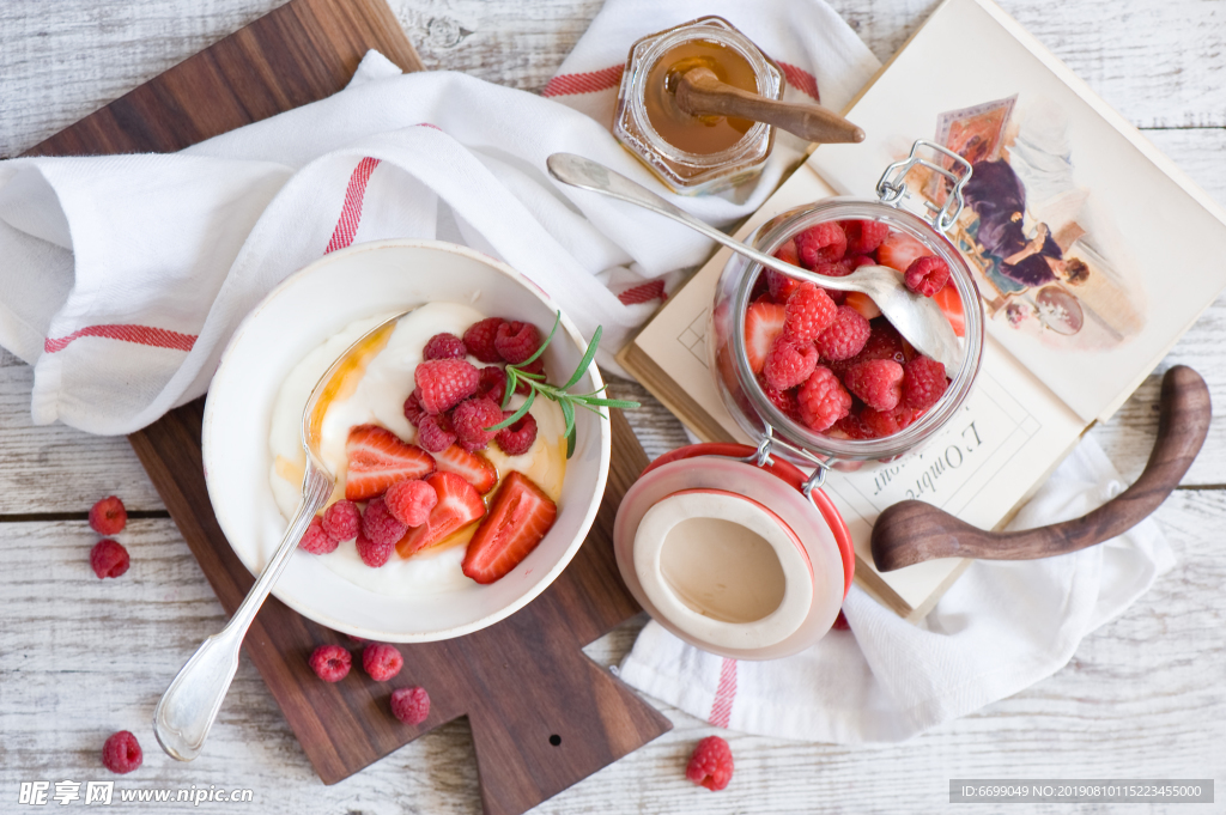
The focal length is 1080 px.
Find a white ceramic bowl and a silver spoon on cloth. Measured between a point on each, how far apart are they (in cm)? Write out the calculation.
White ceramic bowl: pixel (305, 333), depth ~ 46.0 cm
Silver spoon on cloth: pixel (223, 648), depth ~ 42.5 cm
Gap in the image plane ~ 12.9 cm
Depth gap = 46.0 - 42.5 = 3.5 cm
Total distance = sqrt(gap in the image plane**2 + depth gap**2) = sqrt(12.9**2 + 3.5**2) = 13.4 cm
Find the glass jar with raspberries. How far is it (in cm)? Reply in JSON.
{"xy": [839, 336], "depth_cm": 44.7}
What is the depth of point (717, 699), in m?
0.542
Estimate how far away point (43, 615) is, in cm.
53.4
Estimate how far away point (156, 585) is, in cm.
53.1
